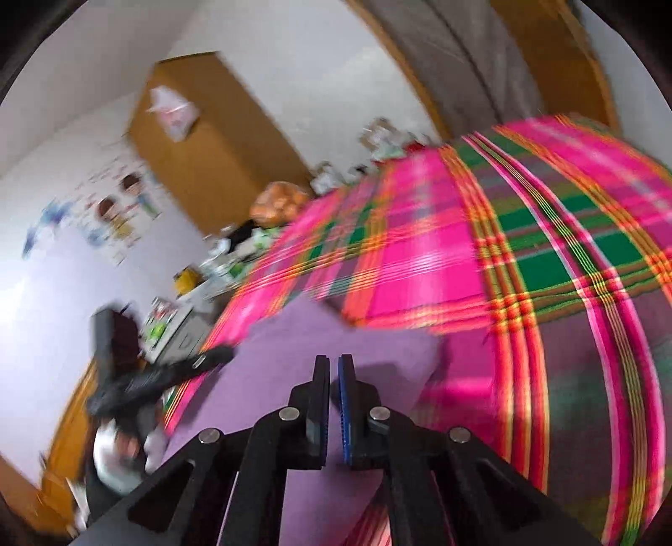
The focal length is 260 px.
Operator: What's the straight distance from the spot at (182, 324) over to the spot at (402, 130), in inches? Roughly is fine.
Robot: 68 inches
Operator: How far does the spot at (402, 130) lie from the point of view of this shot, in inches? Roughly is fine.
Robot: 51 inches
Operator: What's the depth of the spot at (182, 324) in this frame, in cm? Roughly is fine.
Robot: 126 centimetres
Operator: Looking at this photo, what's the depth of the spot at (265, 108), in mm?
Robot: 1462 millimetres
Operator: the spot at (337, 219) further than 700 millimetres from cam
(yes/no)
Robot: no
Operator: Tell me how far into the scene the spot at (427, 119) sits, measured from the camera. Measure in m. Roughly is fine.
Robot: 1.21 metres
